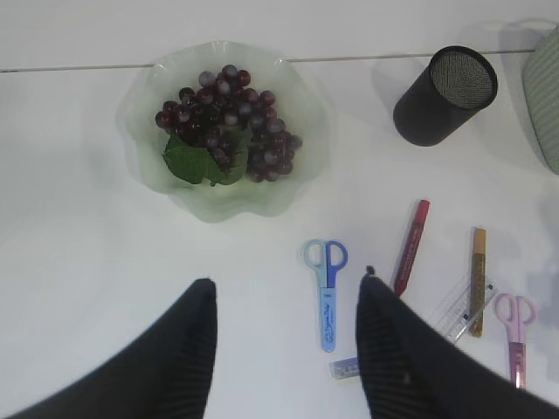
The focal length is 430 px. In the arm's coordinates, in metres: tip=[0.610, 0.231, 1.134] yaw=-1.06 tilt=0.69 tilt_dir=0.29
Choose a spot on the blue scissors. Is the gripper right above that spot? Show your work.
Blue scissors: pixel (325, 289)
Where the gripper would land: (223, 322)
Error right in the picture: about 0.114 m
Error up in the picture: about 0.037 m
Picture right, in the arm's axes = (cos(yaw), sin(yaw)) = (cos(-1.06), sin(-1.06)) = (0.489, -0.872)
Picture up, in the arm's axes = (-sin(yaw), cos(yaw)) = (0.872, 0.489)
Move = error right * picture right + error up * picture up = 0.114 * (0.489, -0.872) + 0.037 * (0.872, 0.489) = (0.088, -0.081) m
New position = tip + move = (0.610, 0.231) + (0.088, -0.081) = (0.698, 0.150) m
Distance to move = sqrt(0.088^2 + (-0.081)^2) = 0.120 m
Lined up (within 0.02 m)? 0.120 >= 0.02, so no
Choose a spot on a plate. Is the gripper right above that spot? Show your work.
Plate: pixel (297, 97)
Where the gripper would land: (223, 322)
Error right in the picture: about 0.074 m
Error up in the picture: about 0.257 m
Picture right, in the arm's axes = (cos(yaw), sin(yaw)) = (cos(-1.06), sin(-1.06)) = (0.489, -0.872)
Picture up, in the arm's axes = (-sin(yaw), cos(yaw)) = (0.872, 0.489)
Move = error right * picture right + error up * picture up = 0.074 * (0.489, -0.872) + 0.257 * (0.872, 0.489) = (0.260, 0.061) m
New position = tip + move = (0.610, 0.231) + (0.260, 0.061) = (0.870, 0.292) m
Distance to move = sqrt(0.260^2 + 0.061^2) = 0.267 m
Lined up (within 0.02 m)? 0.267 >= 0.02, so no
